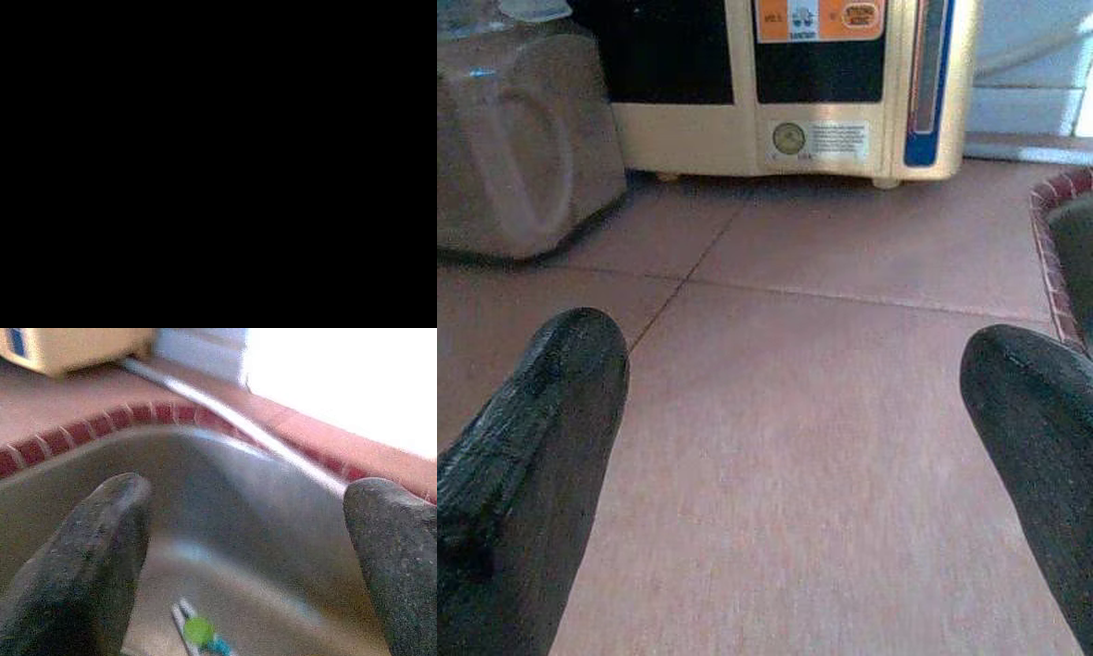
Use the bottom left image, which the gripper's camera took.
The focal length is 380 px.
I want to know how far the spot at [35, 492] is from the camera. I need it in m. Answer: The depth is 0.246 m.
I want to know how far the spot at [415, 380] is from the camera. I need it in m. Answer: The depth is 0.289 m.
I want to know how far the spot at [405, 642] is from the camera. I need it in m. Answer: The depth is 0.070 m.
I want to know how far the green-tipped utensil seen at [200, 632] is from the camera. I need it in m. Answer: The depth is 0.309 m.
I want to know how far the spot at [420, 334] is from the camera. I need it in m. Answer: The depth is 0.273 m.
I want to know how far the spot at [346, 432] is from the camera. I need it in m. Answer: The depth is 0.320 m.
